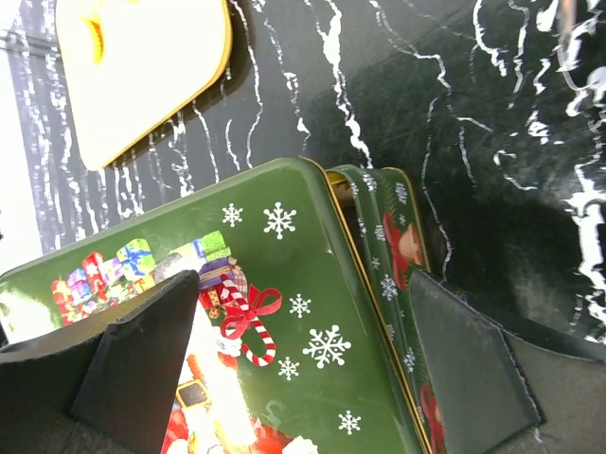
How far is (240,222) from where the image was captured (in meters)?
0.151

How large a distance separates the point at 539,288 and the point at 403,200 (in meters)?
0.072

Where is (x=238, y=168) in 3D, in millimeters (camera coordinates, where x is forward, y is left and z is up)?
(290, 54, 49)

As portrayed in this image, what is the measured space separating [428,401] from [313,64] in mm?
197

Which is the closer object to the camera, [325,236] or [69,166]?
[325,236]

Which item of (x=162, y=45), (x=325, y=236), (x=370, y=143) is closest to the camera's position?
(x=325, y=236)

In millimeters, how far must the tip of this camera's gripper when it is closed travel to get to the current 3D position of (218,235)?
40

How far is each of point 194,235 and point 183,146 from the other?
20.6cm

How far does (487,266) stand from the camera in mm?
178

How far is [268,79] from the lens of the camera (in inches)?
10.14

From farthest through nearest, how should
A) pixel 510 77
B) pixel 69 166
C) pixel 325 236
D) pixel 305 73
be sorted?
pixel 69 166, pixel 305 73, pixel 510 77, pixel 325 236

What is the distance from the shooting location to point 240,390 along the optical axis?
15.7 centimetres

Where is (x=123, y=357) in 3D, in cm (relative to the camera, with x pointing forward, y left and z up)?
(9.0, 4.5, -3.1)

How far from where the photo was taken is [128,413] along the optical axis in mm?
92

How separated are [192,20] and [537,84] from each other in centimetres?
26.4

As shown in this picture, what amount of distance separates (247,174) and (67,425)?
10.3 cm

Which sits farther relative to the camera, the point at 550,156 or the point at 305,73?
the point at 305,73

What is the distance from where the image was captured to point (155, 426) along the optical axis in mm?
109

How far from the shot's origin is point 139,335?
98mm

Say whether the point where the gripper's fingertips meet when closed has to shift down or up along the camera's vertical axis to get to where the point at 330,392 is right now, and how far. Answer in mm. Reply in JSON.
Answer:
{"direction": "down", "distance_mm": 44}

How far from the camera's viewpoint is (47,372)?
0.210 feet

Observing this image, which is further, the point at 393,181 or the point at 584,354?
the point at 393,181

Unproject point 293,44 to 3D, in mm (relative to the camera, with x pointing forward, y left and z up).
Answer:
(240, 9, 121)

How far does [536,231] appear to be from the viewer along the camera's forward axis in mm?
162

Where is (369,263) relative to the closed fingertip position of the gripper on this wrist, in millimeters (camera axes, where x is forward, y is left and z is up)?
(3, -28, 6)

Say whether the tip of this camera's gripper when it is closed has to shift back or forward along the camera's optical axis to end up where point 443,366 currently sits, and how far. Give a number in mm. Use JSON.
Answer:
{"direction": "back", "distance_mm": 36}

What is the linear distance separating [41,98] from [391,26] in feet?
2.047
